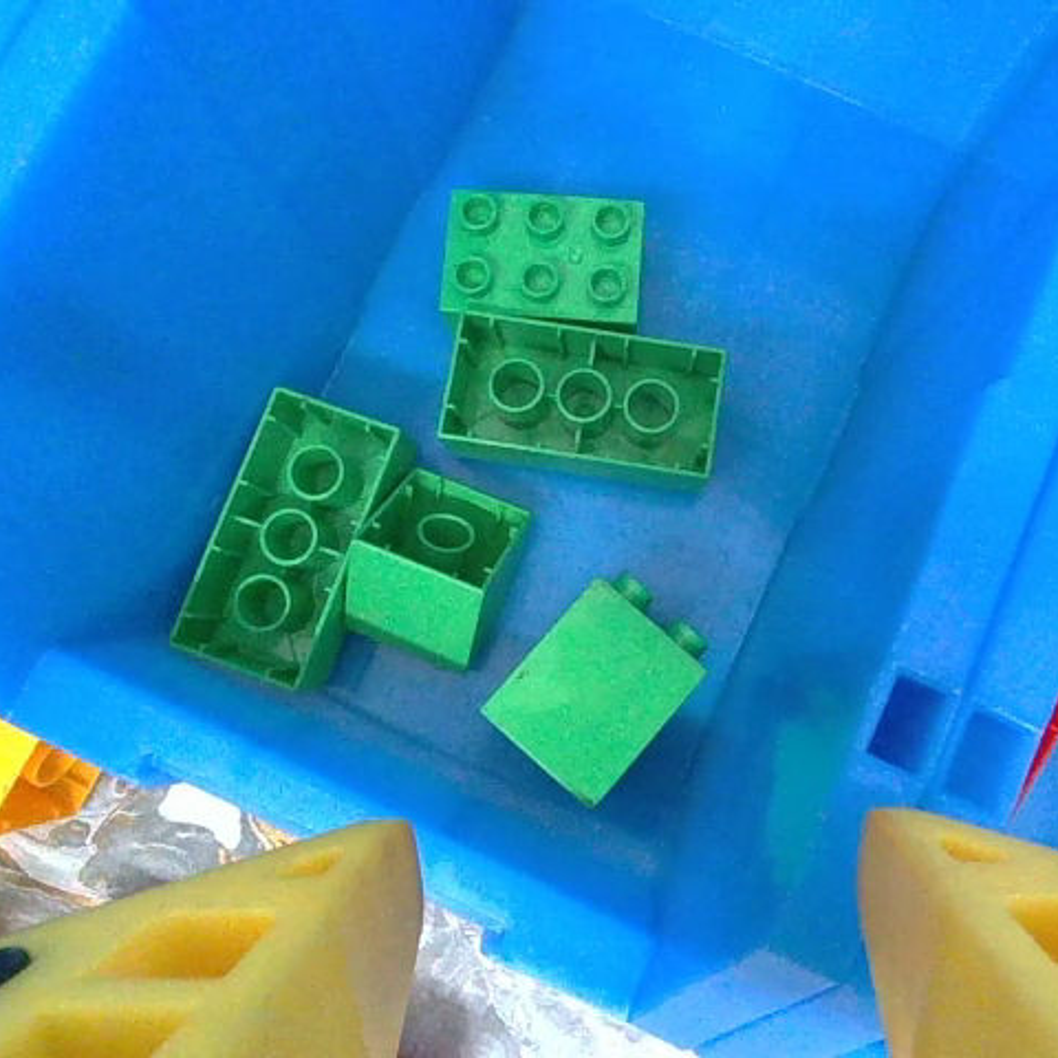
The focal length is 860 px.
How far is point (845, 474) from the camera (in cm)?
19.1
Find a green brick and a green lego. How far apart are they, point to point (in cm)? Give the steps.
Green brick: pixel (600, 684), depth ≈ 18.3 cm
Green lego: pixel (552, 395), depth ≈ 20.7 cm
Offset in the image plane ≈ 6.6 cm
Depth offset = 20.7 − 18.3 = 2.4 cm
Distance = √(offset in the image plane² + depth offset²) = √(6.6² + 2.4²) = 7.0 cm
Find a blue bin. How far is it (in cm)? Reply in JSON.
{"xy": [920, 153], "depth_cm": 23.5}
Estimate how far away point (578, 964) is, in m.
0.157
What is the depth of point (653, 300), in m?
0.228
